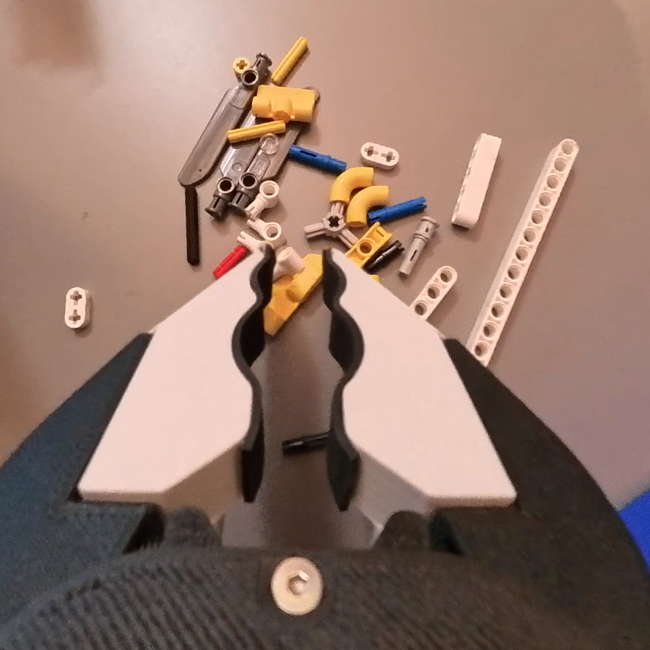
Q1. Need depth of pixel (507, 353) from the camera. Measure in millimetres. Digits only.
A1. 168

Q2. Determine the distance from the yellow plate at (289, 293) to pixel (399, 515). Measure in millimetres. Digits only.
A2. 106

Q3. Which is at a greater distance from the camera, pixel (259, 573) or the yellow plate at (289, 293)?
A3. yellow plate at (289, 293)

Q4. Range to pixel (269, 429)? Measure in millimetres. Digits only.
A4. 160

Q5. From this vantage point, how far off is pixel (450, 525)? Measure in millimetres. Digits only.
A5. 65

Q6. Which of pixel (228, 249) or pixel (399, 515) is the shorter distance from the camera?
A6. pixel (399, 515)

